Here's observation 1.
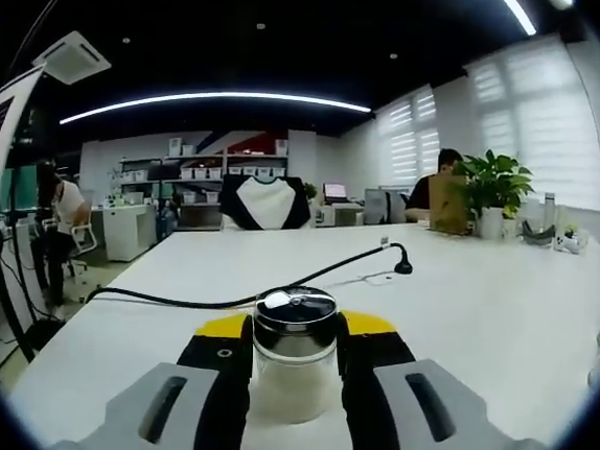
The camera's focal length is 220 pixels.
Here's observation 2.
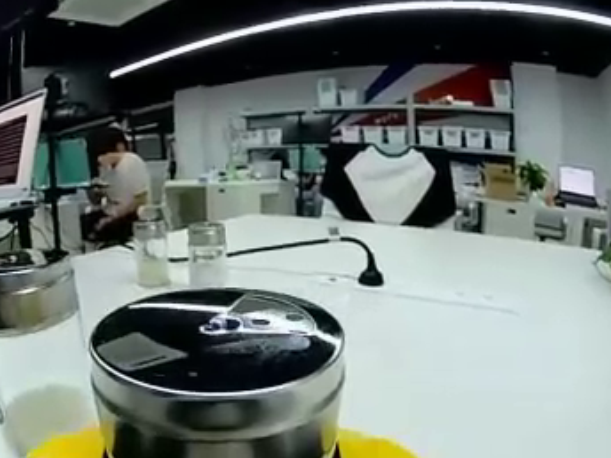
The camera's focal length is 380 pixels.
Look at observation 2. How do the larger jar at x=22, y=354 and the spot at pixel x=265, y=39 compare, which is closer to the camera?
I'd say the larger jar at x=22, y=354.

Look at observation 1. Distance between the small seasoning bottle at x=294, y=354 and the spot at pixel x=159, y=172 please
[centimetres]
Just about 375 cm.

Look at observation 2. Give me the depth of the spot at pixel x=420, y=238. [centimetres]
About 86 cm from the camera.

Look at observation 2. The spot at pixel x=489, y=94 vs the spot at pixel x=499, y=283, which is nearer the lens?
The spot at pixel x=499, y=283 is closest.

